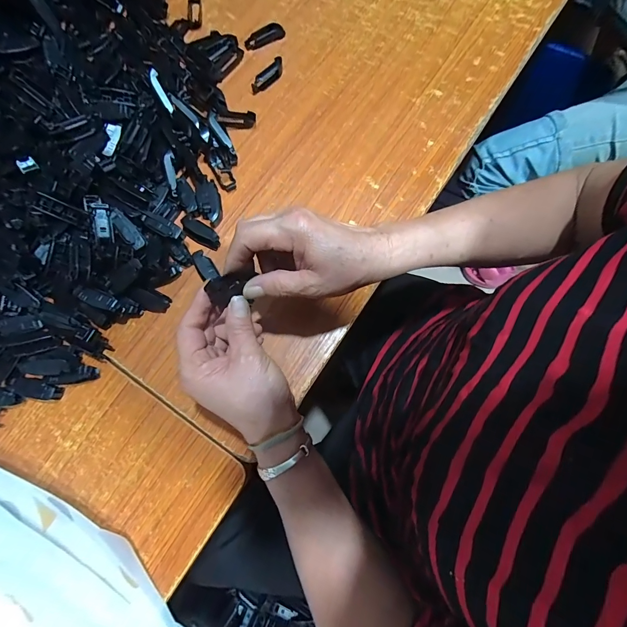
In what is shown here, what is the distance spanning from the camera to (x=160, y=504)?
32.1cm

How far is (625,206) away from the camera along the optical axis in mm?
233

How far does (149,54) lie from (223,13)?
0.12 m

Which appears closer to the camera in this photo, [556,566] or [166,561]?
[556,566]

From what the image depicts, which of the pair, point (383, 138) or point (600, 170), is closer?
point (600, 170)

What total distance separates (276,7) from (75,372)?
1.776ft

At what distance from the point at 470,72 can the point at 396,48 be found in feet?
0.34

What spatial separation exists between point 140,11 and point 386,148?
0.39 meters

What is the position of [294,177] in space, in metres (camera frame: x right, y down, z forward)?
(-0.024, -0.166, 0.402)

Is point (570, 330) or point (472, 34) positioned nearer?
point (570, 330)

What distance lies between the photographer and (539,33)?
1.440ft

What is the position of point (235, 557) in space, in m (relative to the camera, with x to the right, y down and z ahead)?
(-0.100, 0.313, 0.425)

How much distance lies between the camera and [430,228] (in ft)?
0.92

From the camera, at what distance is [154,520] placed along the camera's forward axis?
1.044 ft

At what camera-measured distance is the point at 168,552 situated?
311 millimetres

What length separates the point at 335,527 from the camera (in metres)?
0.26

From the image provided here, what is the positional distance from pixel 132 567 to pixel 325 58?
2.007ft

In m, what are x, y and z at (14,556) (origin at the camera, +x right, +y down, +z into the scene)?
(-0.254, 0.206, 0.281)

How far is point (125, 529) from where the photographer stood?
0.32 meters

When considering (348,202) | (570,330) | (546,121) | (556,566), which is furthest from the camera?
(546,121)

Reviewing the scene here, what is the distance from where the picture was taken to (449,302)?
1.488 ft

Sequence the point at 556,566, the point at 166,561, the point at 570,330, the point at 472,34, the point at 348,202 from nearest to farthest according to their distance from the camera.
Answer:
the point at 556,566 → the point at 570,330 → the point at 166,561 → the point at 348,202 → the point at 472,34

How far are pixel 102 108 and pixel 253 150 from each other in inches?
6.51
